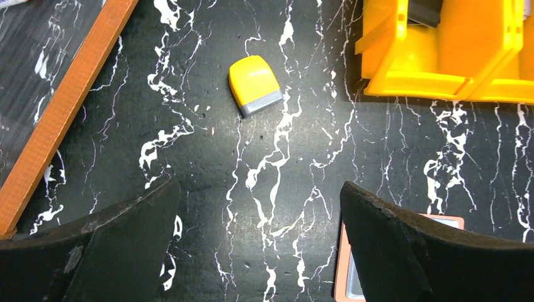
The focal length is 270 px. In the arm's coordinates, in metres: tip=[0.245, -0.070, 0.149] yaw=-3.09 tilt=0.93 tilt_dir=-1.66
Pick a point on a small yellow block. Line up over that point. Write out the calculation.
Small yellow block: pixel (255, 85)
Going straight down, the gripper lands at: (234, 175)
Gap right in the picture ≈ 0.017 m
Gap up in the picture ≈ 0.089 m
Picture right, in the arm's axes = (cos(yaw), sin(yaw)) = (cos(-3.09), sin(-3.09)) = (-0.999, -0.052)
Picture up, in the arm's axes = (-sin(yaw), cos(yaw)) = (0.052, -0.999)
Move = gap right × picture right + gap up × picture up = 0.017 × (-0.999, -0.052) + 0.089 × (0.052, -0.999) = (-0.012, -0.090) m
New position = tip + move = (0.245, -0.070) + (-0.012, -0.090) = (0.233, -0.160) m
Length of the move = √((-0.012)² + (-0.090)²) = 0.091 m
Already lined up (within 0.02 m)? 0.091 ≥ 0.02, so no
